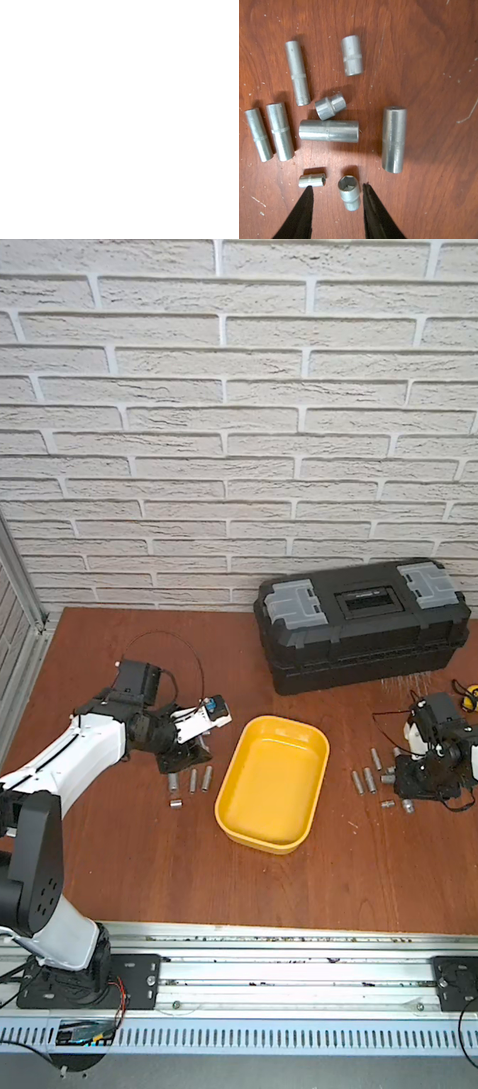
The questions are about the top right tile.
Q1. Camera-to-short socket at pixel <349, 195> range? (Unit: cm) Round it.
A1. 11

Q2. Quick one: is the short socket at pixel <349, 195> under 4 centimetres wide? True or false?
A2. True.

